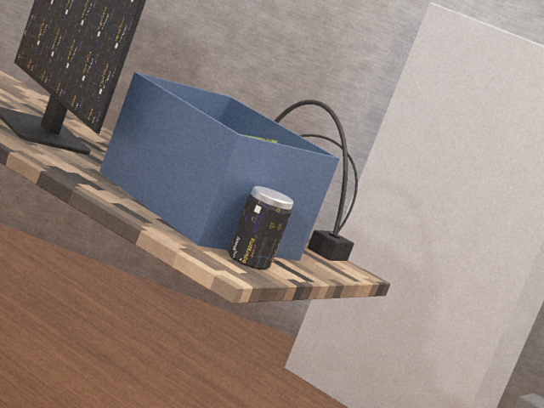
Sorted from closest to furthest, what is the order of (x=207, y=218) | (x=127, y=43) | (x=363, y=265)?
(x=207, y=218), (x=127, y=43), (x=363, y=265)

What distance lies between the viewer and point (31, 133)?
2613 millimetres

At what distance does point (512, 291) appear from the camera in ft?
13.13

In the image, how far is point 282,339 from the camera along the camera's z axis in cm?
480.6

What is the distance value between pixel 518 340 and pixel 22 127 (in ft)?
6.98

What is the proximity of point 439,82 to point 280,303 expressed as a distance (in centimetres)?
118.5

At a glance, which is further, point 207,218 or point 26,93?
point 26,93

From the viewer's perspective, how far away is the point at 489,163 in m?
4.06

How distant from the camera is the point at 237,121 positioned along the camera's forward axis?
8.686ft

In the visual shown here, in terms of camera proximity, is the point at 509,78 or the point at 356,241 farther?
the point at 356,241

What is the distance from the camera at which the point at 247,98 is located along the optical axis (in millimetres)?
4735

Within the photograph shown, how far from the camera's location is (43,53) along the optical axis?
2.77m

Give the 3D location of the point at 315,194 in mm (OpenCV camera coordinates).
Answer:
(85, -19, 2407)

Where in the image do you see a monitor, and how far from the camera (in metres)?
(73, 65), 2.621 metres

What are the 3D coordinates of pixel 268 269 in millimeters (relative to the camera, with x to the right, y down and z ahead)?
(-7, 121, 2306)

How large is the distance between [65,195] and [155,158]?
0.19 meters

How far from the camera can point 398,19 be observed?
15.215 feet

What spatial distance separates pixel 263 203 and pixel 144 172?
1.012 feet
